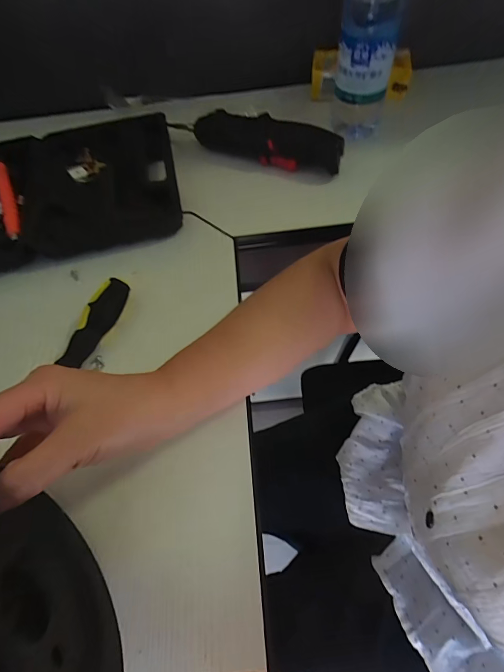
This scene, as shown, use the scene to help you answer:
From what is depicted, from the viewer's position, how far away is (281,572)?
484mm

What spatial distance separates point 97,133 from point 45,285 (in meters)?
0.234

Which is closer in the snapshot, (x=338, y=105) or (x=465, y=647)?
(x=465, y=647)

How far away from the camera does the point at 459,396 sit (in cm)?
24.5

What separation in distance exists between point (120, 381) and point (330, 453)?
40.7 centimetres

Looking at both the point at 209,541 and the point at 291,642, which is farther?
the point at 291,642

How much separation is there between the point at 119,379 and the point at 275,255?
0.886 feet

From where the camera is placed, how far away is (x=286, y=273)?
1.062ft

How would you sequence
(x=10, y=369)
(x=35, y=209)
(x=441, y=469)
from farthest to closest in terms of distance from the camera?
(x=35, y=209)
(x=10, y=369)
(x=441, y=469)

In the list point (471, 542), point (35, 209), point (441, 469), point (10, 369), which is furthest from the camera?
point (35, 209)

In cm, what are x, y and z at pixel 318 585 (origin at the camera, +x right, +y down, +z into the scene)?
(8.5, 32.2, 46.5)

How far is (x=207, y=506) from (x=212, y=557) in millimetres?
35

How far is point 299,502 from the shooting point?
520mm

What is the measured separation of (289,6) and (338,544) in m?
0.765

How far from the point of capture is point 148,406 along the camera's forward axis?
0.218 metres

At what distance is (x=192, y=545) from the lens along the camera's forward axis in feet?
0.892

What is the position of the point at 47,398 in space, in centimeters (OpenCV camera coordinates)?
(-11.2, 3.4, 19.8)

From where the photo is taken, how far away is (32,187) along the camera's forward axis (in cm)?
44.0

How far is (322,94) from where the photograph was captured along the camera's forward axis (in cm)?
50.2

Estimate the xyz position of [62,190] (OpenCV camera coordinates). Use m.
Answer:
(-0.231, -0.178, 0.440)

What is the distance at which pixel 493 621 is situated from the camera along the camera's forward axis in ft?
0.683

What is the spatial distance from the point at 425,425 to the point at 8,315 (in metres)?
0.407

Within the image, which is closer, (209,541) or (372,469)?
(209,541)
